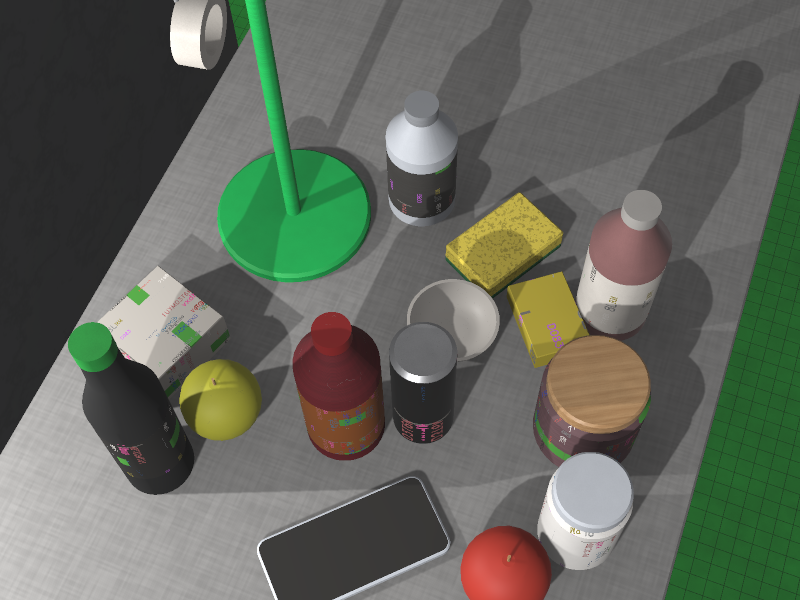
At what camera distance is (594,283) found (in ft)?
3.124

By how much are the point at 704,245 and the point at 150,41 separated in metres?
0.787

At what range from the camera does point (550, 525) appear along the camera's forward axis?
0.865 meters

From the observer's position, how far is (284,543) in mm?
924

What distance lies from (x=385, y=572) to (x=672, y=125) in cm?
53.7

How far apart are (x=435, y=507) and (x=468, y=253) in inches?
9.34

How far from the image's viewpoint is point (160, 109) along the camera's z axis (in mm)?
1555

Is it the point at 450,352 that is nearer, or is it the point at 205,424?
the point at 450,352

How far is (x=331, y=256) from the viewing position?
1049 mm

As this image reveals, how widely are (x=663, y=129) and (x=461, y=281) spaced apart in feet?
0.924

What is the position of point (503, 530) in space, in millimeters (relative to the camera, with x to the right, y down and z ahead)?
(81, 180, 877)

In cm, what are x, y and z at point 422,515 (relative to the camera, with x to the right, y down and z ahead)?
(1.9, 17.9, 93.4)

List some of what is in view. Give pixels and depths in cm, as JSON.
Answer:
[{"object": "bottle", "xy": [421, 161], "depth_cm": 99.0}, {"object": "jar", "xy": [585, 510], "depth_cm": 82.7}]

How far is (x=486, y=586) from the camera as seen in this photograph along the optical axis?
0.855 metres

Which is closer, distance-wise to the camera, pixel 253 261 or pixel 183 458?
pixel 183 458

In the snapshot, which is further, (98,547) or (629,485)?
(98,547)

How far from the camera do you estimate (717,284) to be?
3.422ft

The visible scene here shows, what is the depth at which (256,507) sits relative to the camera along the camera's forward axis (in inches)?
37.33
